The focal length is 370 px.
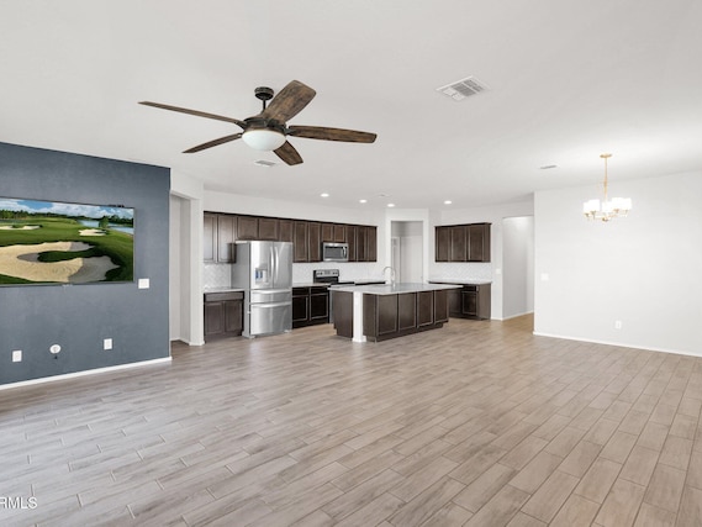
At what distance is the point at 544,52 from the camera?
235cm

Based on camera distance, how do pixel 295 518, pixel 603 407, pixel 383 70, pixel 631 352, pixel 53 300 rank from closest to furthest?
1. pixel 295 518
2. pixel 383 70
3. pixel 603 407
4. pixel 53 300
5. pixel 631 352

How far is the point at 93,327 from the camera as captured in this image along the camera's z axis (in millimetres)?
4658

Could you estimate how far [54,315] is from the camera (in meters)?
4.38

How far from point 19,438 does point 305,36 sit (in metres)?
3.76

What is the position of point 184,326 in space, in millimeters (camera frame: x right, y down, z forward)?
(-2967, 1119, 6583)

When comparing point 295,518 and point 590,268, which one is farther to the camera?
point 590,268

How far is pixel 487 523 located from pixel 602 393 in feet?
9.37

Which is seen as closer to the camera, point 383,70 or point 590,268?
point 383,70

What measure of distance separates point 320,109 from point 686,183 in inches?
230

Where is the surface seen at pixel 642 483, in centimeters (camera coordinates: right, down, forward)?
(188, 142, 247)

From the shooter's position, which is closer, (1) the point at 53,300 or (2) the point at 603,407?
(2) the point at 603,407

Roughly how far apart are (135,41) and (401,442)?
330 centimetres

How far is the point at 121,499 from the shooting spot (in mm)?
2221

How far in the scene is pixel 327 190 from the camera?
702 cm

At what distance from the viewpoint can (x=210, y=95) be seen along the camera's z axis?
289cm

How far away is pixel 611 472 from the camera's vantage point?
8.48 feet

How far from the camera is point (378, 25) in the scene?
2066 mm

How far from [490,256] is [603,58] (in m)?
7.01

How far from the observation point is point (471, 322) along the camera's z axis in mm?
8713

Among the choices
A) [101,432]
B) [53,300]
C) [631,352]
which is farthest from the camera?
[631,352]

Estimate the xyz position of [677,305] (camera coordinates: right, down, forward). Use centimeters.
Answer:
(494, 64, 578)

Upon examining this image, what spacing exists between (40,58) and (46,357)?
349 cm
